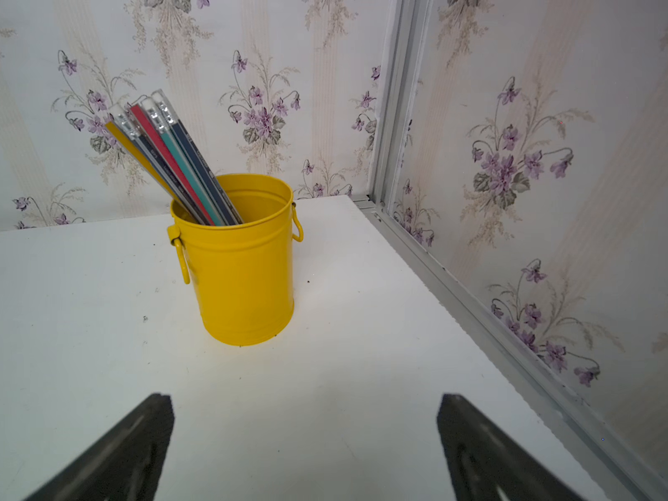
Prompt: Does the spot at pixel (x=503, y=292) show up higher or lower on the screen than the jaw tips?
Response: Higher.

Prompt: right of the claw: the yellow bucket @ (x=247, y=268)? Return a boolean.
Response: false

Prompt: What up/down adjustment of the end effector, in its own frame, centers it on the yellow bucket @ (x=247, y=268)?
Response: Down by 0.031 metres.

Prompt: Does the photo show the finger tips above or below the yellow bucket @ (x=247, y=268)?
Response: Below.

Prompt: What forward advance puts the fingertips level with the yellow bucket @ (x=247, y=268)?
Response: Roughly 0.140 metres.

